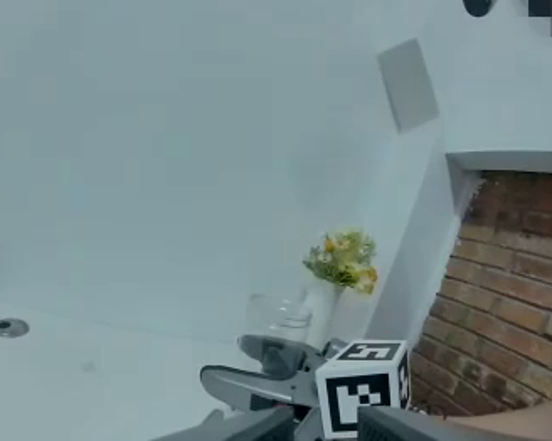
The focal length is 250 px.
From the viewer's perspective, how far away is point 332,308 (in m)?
0.49

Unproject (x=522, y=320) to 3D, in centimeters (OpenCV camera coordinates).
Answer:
(54.4, 19.1, 36.9)

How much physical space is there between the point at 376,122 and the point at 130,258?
692 millimetres

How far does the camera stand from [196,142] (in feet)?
1.73

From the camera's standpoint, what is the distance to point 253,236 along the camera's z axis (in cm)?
58.3

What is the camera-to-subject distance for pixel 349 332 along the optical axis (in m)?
0.57

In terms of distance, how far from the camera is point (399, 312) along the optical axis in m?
0.57

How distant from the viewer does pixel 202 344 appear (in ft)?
1.77

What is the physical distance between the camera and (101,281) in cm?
47.3

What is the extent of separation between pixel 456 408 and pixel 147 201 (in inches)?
33.21

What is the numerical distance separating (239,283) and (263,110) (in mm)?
389

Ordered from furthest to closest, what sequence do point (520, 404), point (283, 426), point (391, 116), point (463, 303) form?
1. point (391, 116)
2. point (463, 303)
3. point (520, 404)
4. point (283, 426)

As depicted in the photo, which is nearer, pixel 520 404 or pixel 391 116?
pixel 520 404

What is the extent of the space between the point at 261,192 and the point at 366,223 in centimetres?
30.2

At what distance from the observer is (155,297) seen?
513mm

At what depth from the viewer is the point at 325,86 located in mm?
623

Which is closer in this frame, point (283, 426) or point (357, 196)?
point (283, 426)

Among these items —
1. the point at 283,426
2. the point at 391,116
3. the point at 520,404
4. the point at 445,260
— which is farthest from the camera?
the point at 391,116

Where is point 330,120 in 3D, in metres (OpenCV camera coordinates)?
(0.128, -0.255, 0.635)

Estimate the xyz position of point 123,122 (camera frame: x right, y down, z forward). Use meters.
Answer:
(-0.291, -0.197, 0.476)

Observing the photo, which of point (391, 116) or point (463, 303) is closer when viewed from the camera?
point (463, 303)

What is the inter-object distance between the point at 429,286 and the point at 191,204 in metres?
0.64

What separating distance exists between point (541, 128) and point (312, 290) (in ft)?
2.04
